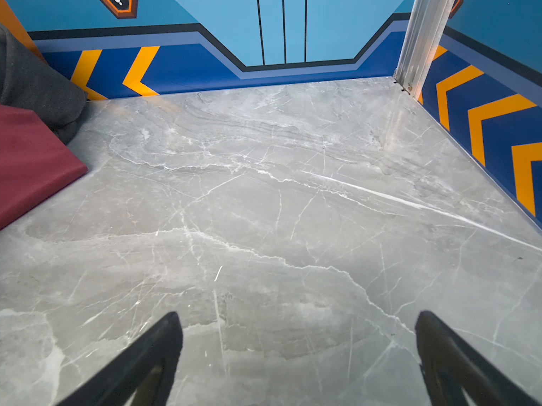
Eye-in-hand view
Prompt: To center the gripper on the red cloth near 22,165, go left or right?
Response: left

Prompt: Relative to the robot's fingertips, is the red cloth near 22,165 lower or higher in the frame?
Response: higher

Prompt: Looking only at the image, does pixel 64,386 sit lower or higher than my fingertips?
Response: lower

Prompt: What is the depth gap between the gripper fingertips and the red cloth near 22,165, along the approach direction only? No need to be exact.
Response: ~149 mm

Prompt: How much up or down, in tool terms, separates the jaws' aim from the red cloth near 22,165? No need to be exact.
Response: 4 mm up

